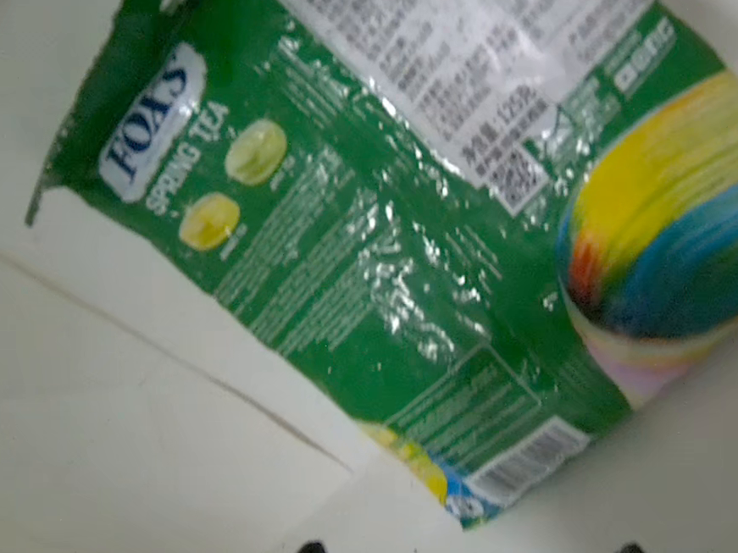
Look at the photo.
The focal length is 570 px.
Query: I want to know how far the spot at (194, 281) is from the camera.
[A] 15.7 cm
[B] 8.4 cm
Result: A
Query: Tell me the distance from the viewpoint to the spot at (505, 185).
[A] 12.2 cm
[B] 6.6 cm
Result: A
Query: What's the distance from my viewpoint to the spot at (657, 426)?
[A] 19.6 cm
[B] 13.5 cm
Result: B
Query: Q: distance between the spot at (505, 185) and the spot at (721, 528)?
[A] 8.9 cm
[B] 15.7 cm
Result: A
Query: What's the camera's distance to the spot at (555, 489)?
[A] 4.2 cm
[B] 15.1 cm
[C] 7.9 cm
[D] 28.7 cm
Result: B
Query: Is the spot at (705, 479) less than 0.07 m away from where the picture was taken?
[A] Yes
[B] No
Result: B
